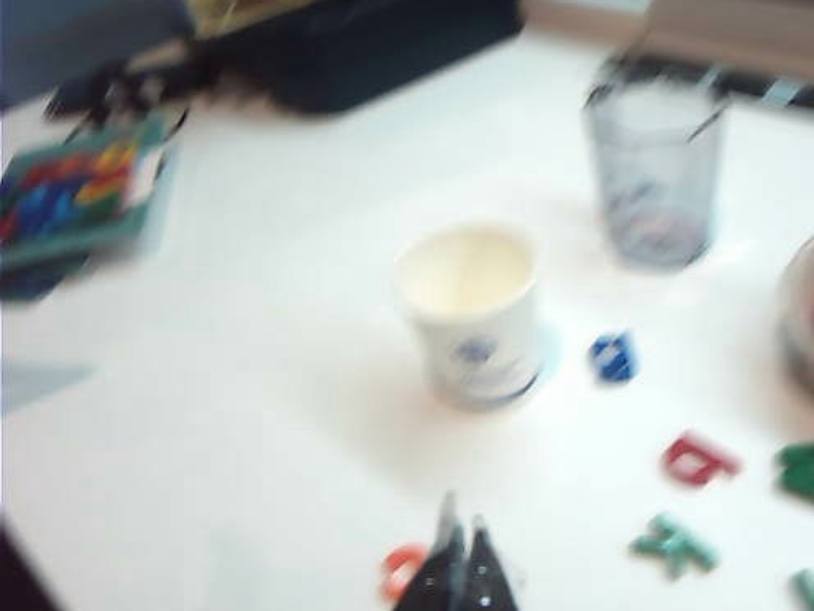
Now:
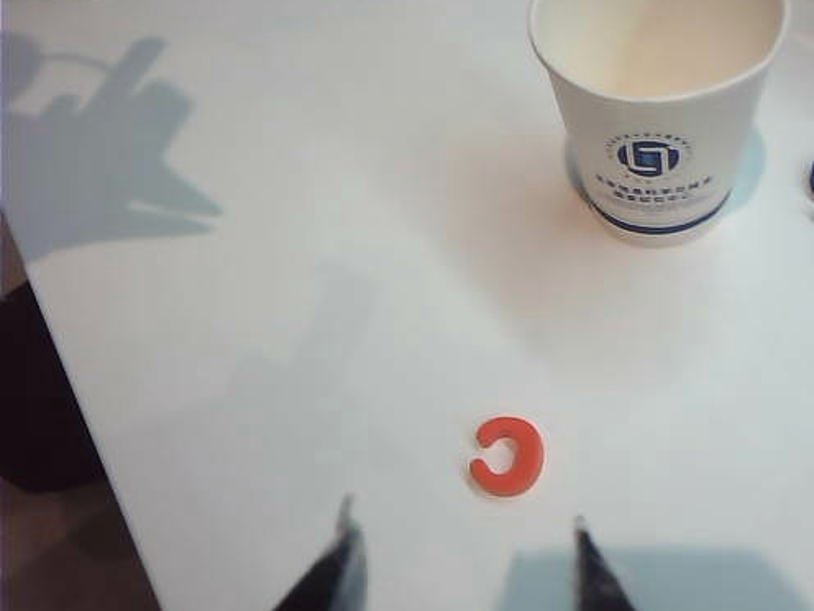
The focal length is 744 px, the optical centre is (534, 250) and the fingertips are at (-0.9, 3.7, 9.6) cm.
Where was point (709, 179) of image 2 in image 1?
[517, 361]
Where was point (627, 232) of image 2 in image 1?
[474, 408]
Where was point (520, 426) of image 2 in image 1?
[415, 549]
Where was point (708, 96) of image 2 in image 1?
[499, 307]
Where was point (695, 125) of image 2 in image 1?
[497, 327]
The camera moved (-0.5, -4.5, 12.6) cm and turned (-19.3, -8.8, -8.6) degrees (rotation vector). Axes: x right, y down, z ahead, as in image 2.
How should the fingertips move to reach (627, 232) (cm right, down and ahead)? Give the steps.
Same point in image 1: (474, 408)
Lens distortion: small
Corrected for the turn = (474, 408) rotated by (19.3, 8.8, 8.6) degrees = (585, 153)
Parallax in y = 153 - 232 = -79 px
Pixels from centre = 153 - 250 = -97 px
Depth = (focal length · move down - pixels from centre · move ahead) / parallax = (744 · (-4.5) - (-97) · 12.6) / (-79) = (-3348 - (-1222.2)) / (-79) = -2125.8 / (-79) = 26.9 cm
Right of the camera = (x - centre x) · depth / focal length = (627 - 534) · 26.9 / 744 = 3.4 cm
Down from the camera = (y - centre y) · depth / focal length = (232 - 250) · 26.9 / 744 = -0.7 cm
Offset = (right, down, depth) - fingertips = (3.4, -0.7, 26.9) - (-0.9, 3.7, 9.6) = (4.3, -4.4, 17.3) cm
Between the fingers? no
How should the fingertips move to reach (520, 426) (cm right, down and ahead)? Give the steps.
Same point in image 1: (415, 549)
Lens distortion: small
Corrected for the turn = (415, 549) rotated by (19.3, 8.8, 8.6) degrees = (513, 271)
Parallax in y = 271 - 426 = -155 px
Pixels from centre = 271 - 250 = 21 px
Depth = (focal length · move down - pixels from centre · move ahead) / parallax = (744 · (-4.5) - 21 · 12.6) / (-155) = (-3348 - 264.6) / (-155) = -3612.6 / (-155) = 23.3 cm
Right of the camera = (x - centre x) · depth / focal length = (520 - 534) · 23.3 / 744 = -0.4 cm
Down from the camera = (y - centre y) · depth / focal length = (426 - 250) · 23.3 / 744 = 5.5 cm
Offset = (right, down, depth) - fingertips = (-0.4, 5.5, 23.3) - (-0.9, 3.7, 9.6) = (0.5, 1.8, 13.7) cm
Between the fingers? no
